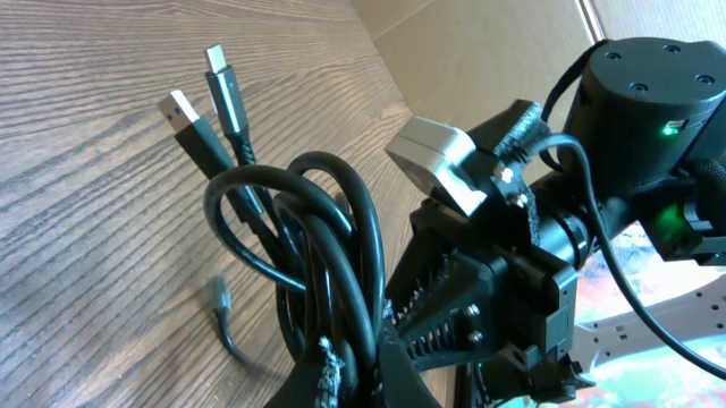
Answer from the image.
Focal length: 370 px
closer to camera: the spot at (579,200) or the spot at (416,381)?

The spot at (416,381)

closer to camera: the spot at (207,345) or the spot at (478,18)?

The spot at (207,345)

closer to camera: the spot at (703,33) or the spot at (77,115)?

The spot at (77,115)

